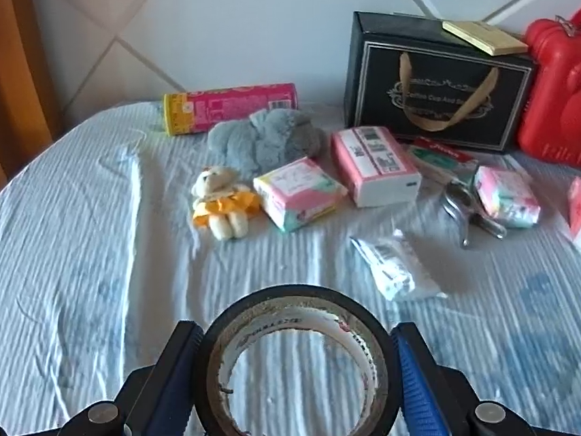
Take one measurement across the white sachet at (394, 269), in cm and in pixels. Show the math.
Actual span ≈ 5.7 cm
Edge pixels: (375, 283), (416, 254)
Span in the image = √((416 - 375)² + (283 - 254)²) = 50 px
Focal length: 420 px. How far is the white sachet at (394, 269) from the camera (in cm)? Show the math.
Depth = focal length · actual span / span in the image = 420 · 5.7 / 50 = 47.9 cm
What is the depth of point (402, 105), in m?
0.596
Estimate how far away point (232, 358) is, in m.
0.108
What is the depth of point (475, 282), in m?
0.470
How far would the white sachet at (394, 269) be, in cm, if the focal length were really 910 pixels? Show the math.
Depth = focal length · actual span / span in the image = 910 · 5.7 / 50 = 103.7 cm
